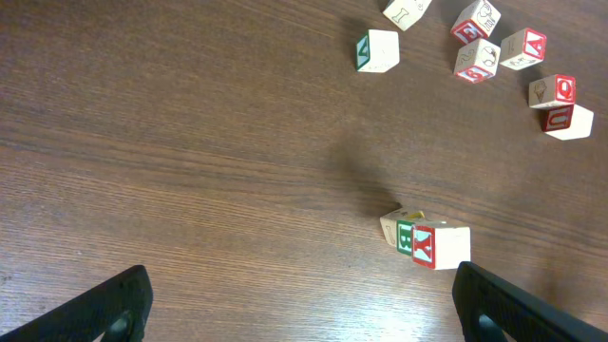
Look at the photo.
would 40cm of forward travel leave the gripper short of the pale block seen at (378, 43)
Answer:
nope
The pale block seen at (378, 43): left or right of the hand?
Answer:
Right.
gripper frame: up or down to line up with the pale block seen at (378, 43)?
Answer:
Up.
